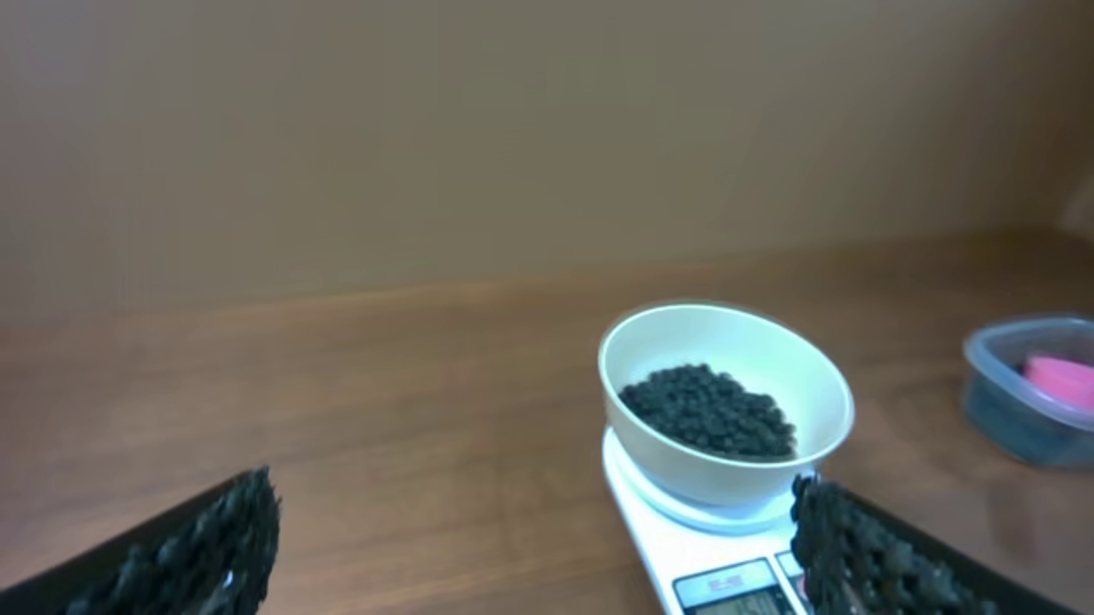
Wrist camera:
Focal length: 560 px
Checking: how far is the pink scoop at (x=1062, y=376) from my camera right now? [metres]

The camera is 0.471 metres from the pink scoop at (x=1062, y=376).

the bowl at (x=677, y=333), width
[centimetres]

Somewhere near 16.1 centimetres.

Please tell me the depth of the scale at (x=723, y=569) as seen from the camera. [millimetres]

Roughly 346 millimetres.

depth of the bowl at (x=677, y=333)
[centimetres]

Maybe 45.3 centimetres.

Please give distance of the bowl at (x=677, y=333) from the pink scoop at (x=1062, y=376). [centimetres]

About 33.8 centimetres, straight-line.

